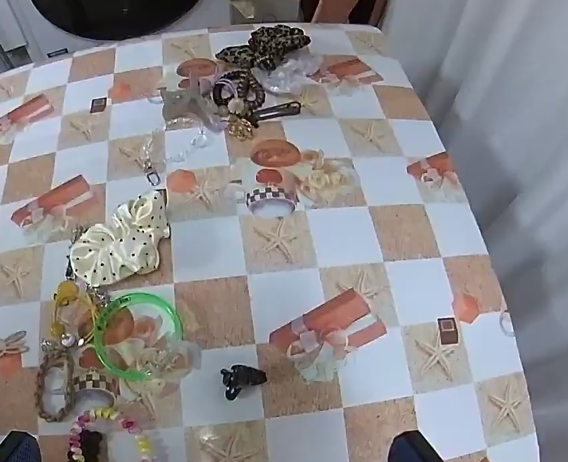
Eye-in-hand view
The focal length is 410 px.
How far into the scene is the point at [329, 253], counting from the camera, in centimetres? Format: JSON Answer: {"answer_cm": 38.9}
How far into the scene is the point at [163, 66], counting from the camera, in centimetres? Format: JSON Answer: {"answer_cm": 50.6}
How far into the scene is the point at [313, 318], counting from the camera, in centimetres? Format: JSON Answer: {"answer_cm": 35.5}
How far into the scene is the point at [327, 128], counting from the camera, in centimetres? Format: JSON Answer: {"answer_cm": 47.2}
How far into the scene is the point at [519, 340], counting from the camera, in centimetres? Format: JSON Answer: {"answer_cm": 57.9}
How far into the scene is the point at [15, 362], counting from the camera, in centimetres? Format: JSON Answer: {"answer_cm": 30.5}
